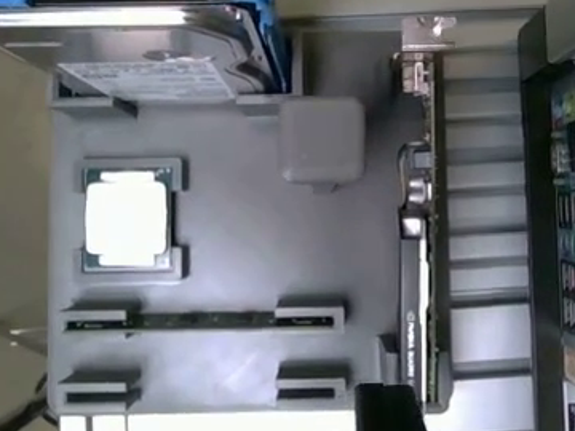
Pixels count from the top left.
Prompt: Along the viewing direction, how far away is the memory stick at (x=203, y=318)? (Unit: inches) Roughly is fine. Number only.
Response: 13

Prompt: How far off is the blue caddy at (x=131, y=19) from whoever took this picture? (Unit: inches) Roughly is fine. Number only.
Response: 8

Prompt: Determine whether the processor chip at (x=128, y=219) is positioned at a distance of less than 20 in from the camera. Reply YES or NO.
Response: YES

Prompt: Distance of the grey parts tray at (x=227, y=241) from the lens? (Unit: inches) Roughly is fine. Number only.
Response: 14

Prompt: Which of point (x=189, y=184) and the gpu at (x=419, y=241) is at the front, depth-wise?
Response: gpu at (x=419, y=241)

Prompt: Depth estimate for point (x=499, y=399), please. (Unit: inches) Roughly is fine. Number only.
Response: 14

Prompt: I need to know: is point (x=37, y=147) over 90 in from the camera? Reply YES or NO.
Response: NO

